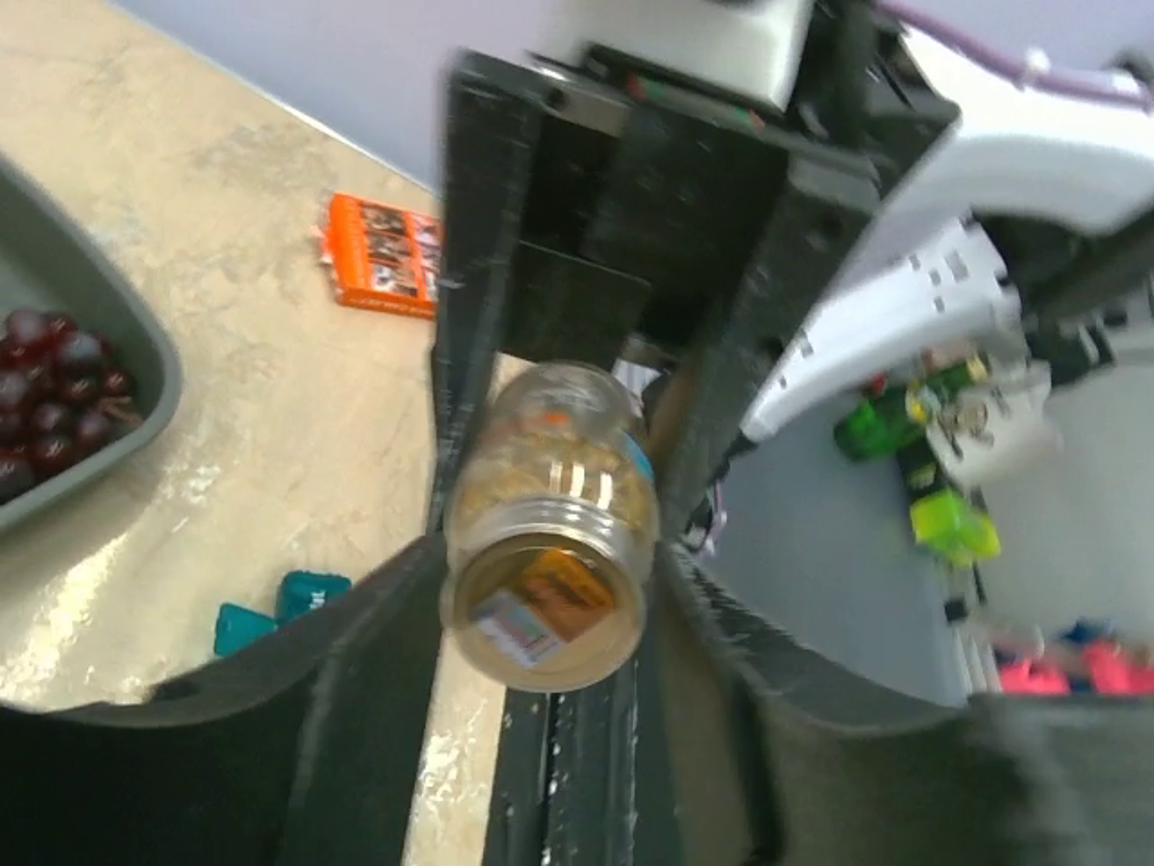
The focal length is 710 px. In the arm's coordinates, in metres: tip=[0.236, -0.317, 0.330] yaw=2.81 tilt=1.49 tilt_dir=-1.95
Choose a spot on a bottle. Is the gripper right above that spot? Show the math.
Bottle: pixel (550, 518)
Where the gripper would land: (549, 554)
Gap right in the image ≈ -0.006 m
Gap up in the image ≈ 0.001 m
Image right, in the arm's axes = (cos(yaw), sin(yaw)) = (cos(2.81), sin(2.81)) = (-0.946, 0.326)
Image up, in the arm's axes = (-sin(yaw), cos(yaw)) = (-0.326, -0.946)
Move = gap right × image right + gap up × image up = -0.006 × (-0.946, 0.326) + 0.001 × (-0.326, -0.946) = (0.005, -0.003) m
Target = tip + move = (0.236, -0.317) + (0.005, -0.003) = (0.241, -0.320) m
Length of the move = √(0.005² + (-0.003)²) = 0.006 m
Lined up (within 0.02 m)? 0.006 < 0.02, so yes
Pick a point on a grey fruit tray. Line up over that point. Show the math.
Grey fruit tray: pixel (54, 269)
Where the gripper would land: (549, 554)
Gap right in the image ≈ -0.187 m
Gap up in the image ≈ 0.253 m
Image right, in the arm's axes = (cos(yaw), sin(yaw)) = (cos(2.81), sin(2.81)) = (-0.946, 0.326)
Image up, in the arm's axes = (-sin(yaw), cos(yaw)) = (-0.326, -0.946)
Move = gap right × image right + gap up × image up = -0.187 × (-0.946, 0.326) + 0.253 × (-0.326, -0.946) = (0.094, -0.300) m
Target = tip + move = (0.236, -0.317) + (0.094, -0.300) = (0.330, -0.617) m
Length of the move = √(0.094² + (-0.300)²) = 0.314 m
Lined up to begin with (within 0.02 m)? 0.314 ≥ 0.02, so no
